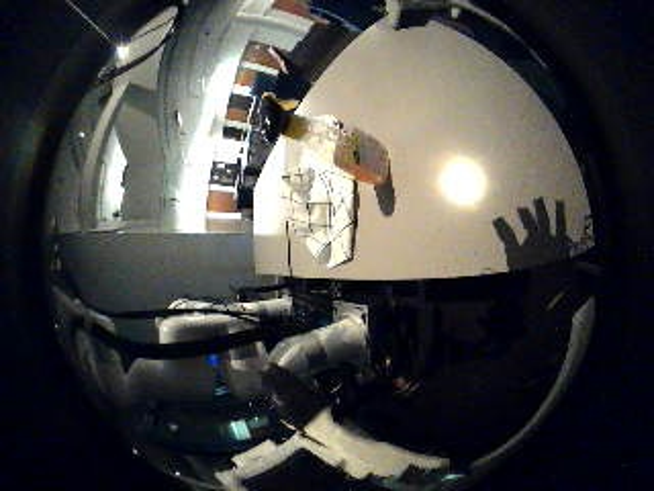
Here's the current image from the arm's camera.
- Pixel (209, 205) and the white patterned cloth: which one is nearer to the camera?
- the white patterned cloth
